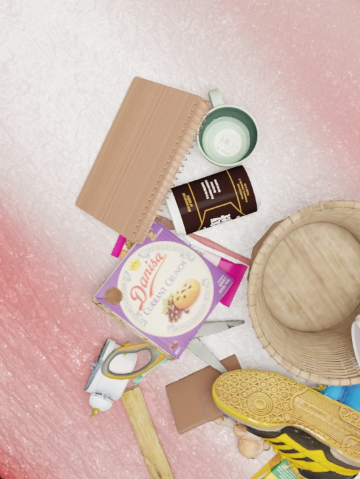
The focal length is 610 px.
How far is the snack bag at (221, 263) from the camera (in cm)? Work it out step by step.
Edge pixels: (118, 236), (237, 289)
True span ≈ 19.7 cm
Span in the image = √((237 - 118)² + (289 - 236)²) = 130 px
Depth = focal length × true span / span in the image = 610 × 19.7 / 130 = 92.4 cm
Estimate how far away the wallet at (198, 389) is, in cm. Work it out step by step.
Edge pixels: (168, 400), (241, 367)
True span ≈ 11.9 cm
Span in the image = √((241 - 168)² + (400 - 367)²) = 80 px
Depth = focal length × true span / span in the image = 610 × 11.9 / 80 = 90.7 cm
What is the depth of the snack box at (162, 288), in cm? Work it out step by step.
Edge pixels: (121, 260), (205, 322)
True span ≈ 14.8 cm
Span in the image = √((205 - 121)² + (322 - 260)²) = 104 px
Depth = focal length × true span / span in the image = 610 × 14.8 / 104 = 86.8 cm
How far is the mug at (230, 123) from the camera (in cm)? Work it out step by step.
Edge pixels: (217, 89), (217, 165)
True span ≈ 10.8 cm
Span in the image = 165 - 89 = 76 px
Depth = focal length × true span / span in the image = 610 × 10.8 / 76 = 86.7 cm
